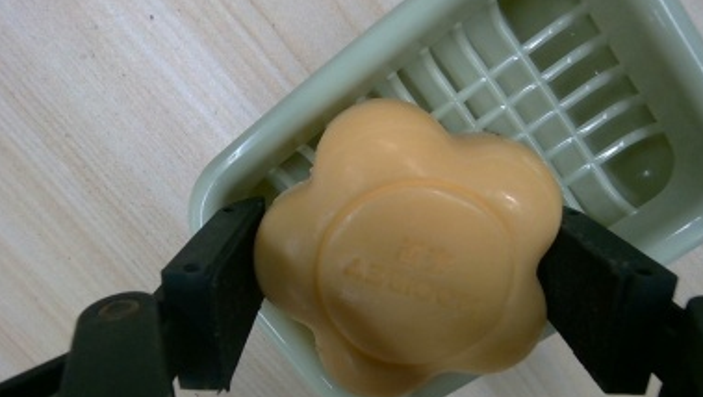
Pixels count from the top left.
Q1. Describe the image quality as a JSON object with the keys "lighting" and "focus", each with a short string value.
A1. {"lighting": "moderate, with soft glossy highlights", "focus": "slightly soft"}

Q2. How far from the camera would you say the orange soap at x=410, y=260 is?
A2. 2.8 in.

Q3. distance from camera to pixel x=190, y=303?
A3. 2.7 in.

Q4. How far is it from pixel x=575, y=294 over to the orange soap at x=410, y=260?
A4. 1.3 in.

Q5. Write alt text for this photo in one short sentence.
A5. A black robotic gripper has its fingers on either side of a flower-shaped orange soap over a pale green dish.

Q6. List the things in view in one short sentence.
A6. A flower-shaped orange soap, a pale green dish with a slatted grid, two black gripper fingers and a light wood-grain surface are in view.

